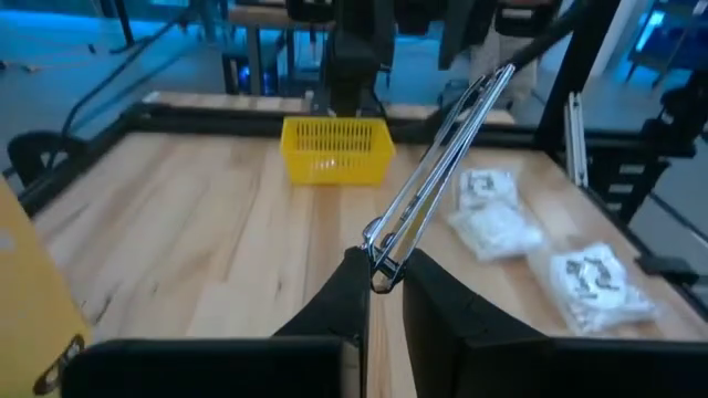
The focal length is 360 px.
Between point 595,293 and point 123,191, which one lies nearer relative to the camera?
point 595,293

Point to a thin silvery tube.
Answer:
[443,156]

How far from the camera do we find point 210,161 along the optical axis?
0.538 meters

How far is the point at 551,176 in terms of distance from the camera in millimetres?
570

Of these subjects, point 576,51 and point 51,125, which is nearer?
point 576,51

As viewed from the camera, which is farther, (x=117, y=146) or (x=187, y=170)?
(x=117, y=146)

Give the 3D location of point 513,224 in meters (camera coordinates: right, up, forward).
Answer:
(0.182, -0.026, 0.413)

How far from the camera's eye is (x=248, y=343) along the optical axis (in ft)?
0.113

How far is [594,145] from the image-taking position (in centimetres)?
63.0

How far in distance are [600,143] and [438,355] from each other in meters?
0.715

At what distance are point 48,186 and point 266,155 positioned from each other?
27.6 cm

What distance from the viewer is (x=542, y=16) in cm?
24.3

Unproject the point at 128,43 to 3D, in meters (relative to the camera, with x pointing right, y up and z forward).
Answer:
(-2.394, 1.673, 3.734)

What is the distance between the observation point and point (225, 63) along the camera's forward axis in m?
2.340

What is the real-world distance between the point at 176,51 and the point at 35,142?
380.4 centimetres

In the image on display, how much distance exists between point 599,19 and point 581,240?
0.329 metres

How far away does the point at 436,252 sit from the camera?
1.340ft

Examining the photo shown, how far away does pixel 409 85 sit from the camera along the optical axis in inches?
127.82
